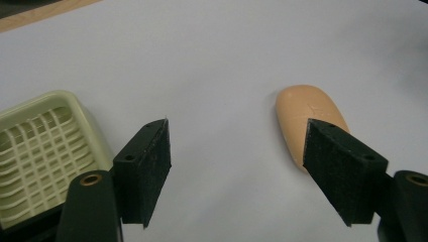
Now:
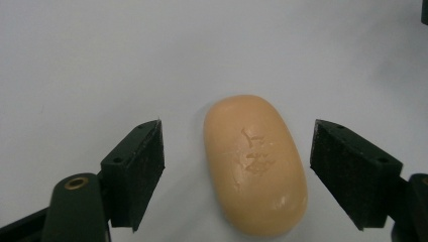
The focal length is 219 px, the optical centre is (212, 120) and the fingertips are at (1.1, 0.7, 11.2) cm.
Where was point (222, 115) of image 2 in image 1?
[289, 97]
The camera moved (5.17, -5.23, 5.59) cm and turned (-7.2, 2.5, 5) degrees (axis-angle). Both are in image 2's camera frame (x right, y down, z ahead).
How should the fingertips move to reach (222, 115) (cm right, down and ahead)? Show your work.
Same point in image 1: (289, 97)
Lens distortion: small
Corrected for the turn = (289, 97) rotated by (7.2, -2.5, -5) degrees = (277, 63)
Disparity in x = 277 - 222 = 55 px
Pixels from centre = 277 - 212 = 65 px
Depth = (focal length * move right - pixels from centre * move ahead) / disparity = (219 * 5.17 - 65 * 5.59) / 55 = (1132.23 - 363.35) / 55 = 768.88 / 55 = 14.0 cm
Right of the camera = (x - centre x) * depth / focal length = (222 - 212) * 14.0 / 219 = 0.6 cm
Down from the camera = (y - centre y) * depth / focal length = (115 - 120) * 14.0 / 219 = -0.3 cm
From the fingertips = (right, down, depth) - fingertips = (0.6, -0.3, 14.0) - (1.1, 0.7, 11.2) = (-0.5, -1.0, 2.8) cm
Between the fingers? no
